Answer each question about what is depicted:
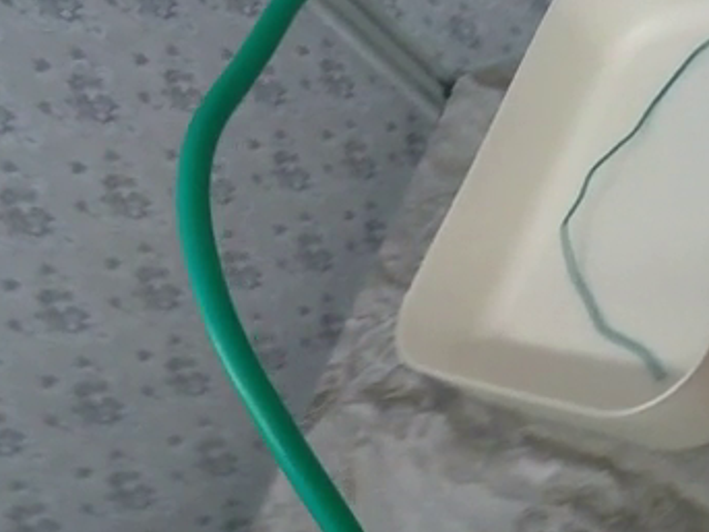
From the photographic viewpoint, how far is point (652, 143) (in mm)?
589

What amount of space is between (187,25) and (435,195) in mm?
279

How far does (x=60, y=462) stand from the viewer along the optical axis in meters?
0.702

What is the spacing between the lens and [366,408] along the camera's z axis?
0.692 m

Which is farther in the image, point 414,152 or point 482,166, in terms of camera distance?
point 414,152

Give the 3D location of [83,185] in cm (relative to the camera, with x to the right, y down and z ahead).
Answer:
(-23.3, -6.8, 72.2)

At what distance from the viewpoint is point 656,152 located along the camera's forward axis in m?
0.582

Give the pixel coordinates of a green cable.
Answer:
[230, 330]

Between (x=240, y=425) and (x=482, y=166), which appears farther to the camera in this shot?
(x=240, y=425)

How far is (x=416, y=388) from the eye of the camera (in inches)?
25.82

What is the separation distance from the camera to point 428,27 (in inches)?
34.01

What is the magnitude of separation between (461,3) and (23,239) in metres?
0.459

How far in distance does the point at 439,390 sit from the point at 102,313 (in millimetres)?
309

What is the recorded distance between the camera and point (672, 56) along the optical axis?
62.3 cm

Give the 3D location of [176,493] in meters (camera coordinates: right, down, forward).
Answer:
(-0.168, 0.216, 0.760)

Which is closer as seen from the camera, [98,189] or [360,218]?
[98,189]

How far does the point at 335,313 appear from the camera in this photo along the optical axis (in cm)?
86.6

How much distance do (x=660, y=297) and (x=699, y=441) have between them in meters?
0.115
